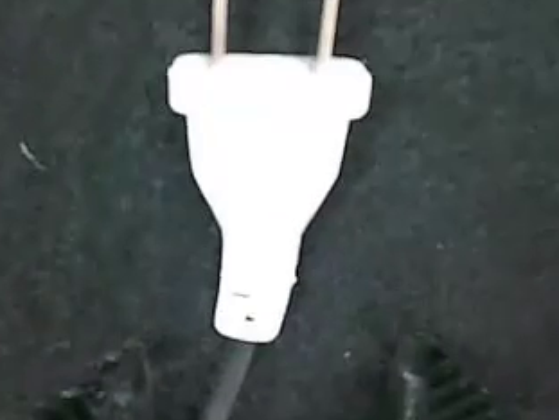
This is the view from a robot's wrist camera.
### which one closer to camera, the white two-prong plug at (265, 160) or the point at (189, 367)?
The white two-prong plug at (265, 160)

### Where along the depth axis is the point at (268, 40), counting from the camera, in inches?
4.2 in

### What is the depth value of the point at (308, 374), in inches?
4.9 in

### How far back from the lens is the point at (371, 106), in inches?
4.4 in

